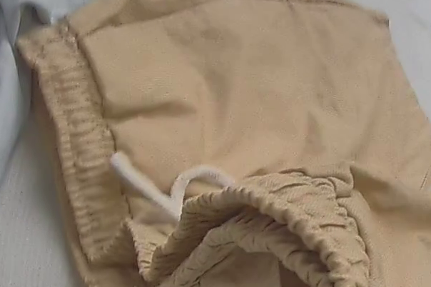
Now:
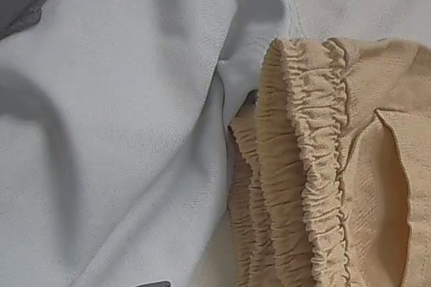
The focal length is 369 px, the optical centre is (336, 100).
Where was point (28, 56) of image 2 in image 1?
out of view
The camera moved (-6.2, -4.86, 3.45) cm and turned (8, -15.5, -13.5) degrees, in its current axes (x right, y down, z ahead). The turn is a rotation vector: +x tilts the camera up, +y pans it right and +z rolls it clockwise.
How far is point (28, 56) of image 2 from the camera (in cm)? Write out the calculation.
Match in image 1: out of view, so can't triangulate
Estimated depth ~ 8.9 cm
